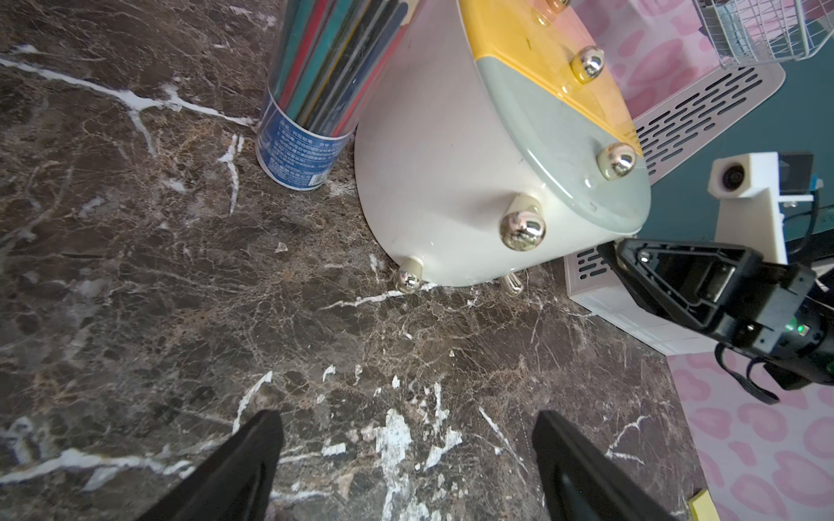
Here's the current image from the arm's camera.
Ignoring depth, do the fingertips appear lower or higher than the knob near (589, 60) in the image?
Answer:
lower
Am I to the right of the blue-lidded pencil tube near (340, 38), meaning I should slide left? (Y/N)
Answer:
Y
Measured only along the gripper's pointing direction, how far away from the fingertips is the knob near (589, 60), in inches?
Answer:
6.6 inches
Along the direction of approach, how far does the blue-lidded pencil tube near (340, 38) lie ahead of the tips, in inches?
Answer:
4.8 inches
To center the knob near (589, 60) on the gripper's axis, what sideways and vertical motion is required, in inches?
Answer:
4.8 inches right and 4.4 inches up
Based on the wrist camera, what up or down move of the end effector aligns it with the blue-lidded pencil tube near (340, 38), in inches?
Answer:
4.5 inches up
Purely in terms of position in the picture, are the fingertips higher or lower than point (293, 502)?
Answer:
higher
